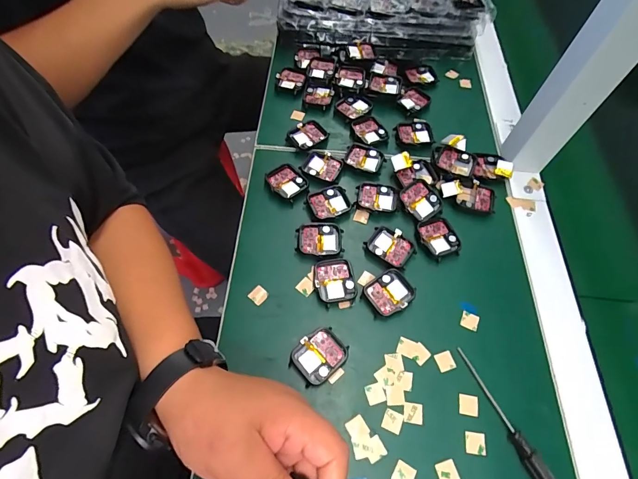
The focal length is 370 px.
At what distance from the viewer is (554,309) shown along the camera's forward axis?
367 millimetres

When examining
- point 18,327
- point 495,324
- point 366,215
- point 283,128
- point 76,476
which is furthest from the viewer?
point 283,128

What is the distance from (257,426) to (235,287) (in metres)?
0.15

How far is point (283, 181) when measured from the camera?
0.41 m

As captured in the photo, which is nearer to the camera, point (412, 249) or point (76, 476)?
point (76, 476)

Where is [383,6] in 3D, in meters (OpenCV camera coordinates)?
(0.088, -0.318, 0.501)

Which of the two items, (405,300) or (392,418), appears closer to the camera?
(392,418)

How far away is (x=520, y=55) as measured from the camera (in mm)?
1006

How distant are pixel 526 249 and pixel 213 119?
0.55 m

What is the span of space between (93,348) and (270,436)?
126 mm

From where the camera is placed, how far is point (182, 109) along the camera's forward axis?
62.9 centimetres

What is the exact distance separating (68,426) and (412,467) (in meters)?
0.24

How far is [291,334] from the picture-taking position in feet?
1.08

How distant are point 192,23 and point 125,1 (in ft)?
1.05

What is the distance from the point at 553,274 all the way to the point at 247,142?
4.162ft

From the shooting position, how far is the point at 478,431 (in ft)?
0.99

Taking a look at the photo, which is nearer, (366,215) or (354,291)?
(354,291)

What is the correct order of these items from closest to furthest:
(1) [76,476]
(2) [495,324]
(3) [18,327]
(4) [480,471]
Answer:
(3) [18,327] < (1) [76,476] < (4) [480,471] < (2) [495,324]

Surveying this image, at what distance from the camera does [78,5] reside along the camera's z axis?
1.199ft

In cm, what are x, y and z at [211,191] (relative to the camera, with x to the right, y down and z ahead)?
(-19.0, -8.5, 65.0)

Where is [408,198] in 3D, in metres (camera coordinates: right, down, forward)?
(0.097, -0.045, 0.399)

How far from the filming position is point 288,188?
0.41 meters

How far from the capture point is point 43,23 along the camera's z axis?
1.216 ft
